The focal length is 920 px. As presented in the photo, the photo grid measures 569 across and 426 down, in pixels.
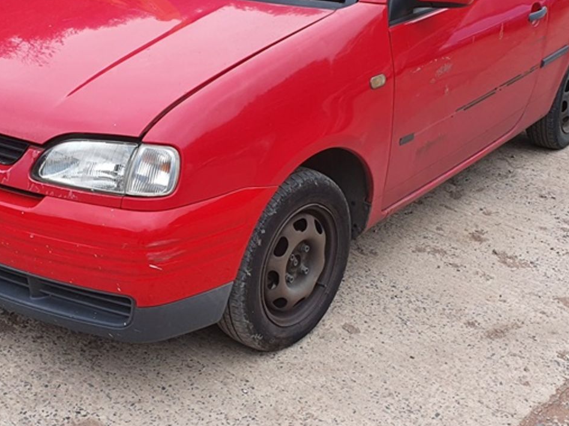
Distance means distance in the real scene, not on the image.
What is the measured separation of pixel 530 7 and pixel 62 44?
2241 millimetres

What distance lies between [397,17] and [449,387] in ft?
4.16

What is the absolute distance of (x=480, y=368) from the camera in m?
3.22

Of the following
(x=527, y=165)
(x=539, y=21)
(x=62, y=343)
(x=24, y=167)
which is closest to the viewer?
(x=24, y=167)

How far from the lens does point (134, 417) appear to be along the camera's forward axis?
282 cm

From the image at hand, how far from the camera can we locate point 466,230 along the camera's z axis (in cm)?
425

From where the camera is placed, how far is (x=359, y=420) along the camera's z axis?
290cm

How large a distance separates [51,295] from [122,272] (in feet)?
1.04

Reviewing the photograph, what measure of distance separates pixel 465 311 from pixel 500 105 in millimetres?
1054

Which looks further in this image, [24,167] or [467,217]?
[467,217]

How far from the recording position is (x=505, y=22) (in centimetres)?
393

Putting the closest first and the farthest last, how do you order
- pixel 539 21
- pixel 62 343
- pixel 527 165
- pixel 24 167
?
pixel 24 167, pixel 62 343, pixel 539 21, pixel 527 165

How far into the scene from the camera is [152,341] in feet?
9.19

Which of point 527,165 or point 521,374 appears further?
point 527,165

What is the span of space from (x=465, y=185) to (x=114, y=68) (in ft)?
8.12

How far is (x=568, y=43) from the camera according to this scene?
4.74 metres

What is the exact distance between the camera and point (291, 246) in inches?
120

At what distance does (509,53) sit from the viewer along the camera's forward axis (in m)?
4.02

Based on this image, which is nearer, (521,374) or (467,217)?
(521,374)

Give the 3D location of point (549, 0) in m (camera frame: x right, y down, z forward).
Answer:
(1.23, -0.99, 4.36)

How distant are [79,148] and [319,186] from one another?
84cm

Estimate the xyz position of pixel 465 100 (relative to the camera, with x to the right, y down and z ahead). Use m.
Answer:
(0.72, -0.46, 3.77)

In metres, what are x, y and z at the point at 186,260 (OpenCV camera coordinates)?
(-0.28, 0.13, 2.61)
